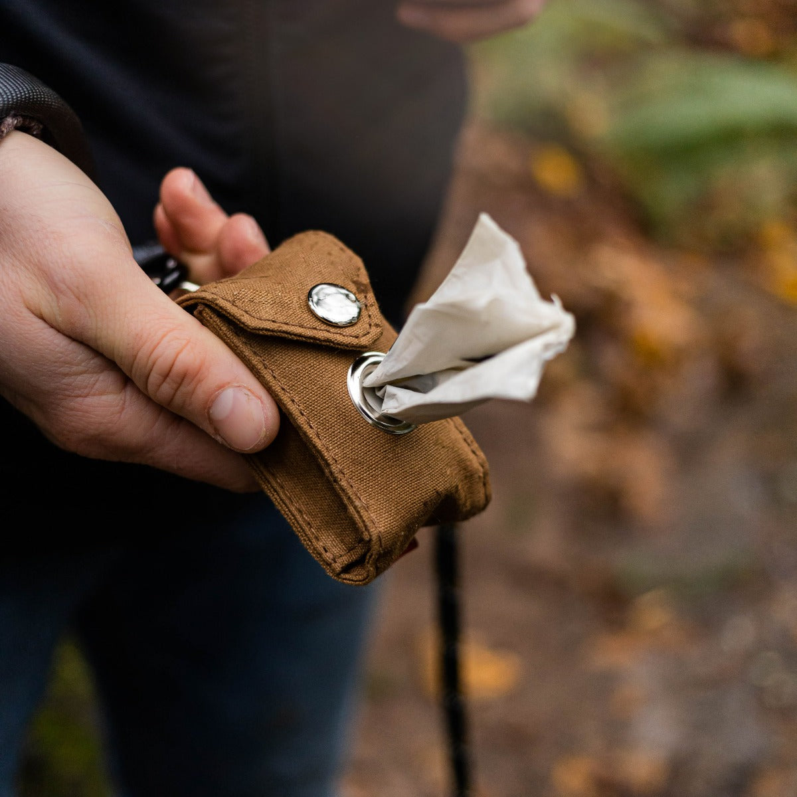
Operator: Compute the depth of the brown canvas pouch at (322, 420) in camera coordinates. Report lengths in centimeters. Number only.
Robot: 33
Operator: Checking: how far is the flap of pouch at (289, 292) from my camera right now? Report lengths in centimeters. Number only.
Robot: 34
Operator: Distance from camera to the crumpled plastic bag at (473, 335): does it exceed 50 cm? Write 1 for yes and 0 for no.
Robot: 0
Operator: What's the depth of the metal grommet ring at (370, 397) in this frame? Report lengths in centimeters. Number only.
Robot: 34
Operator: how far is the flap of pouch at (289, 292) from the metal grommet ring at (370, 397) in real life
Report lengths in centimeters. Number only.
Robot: 4
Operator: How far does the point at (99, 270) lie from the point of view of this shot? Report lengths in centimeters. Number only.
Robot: 32
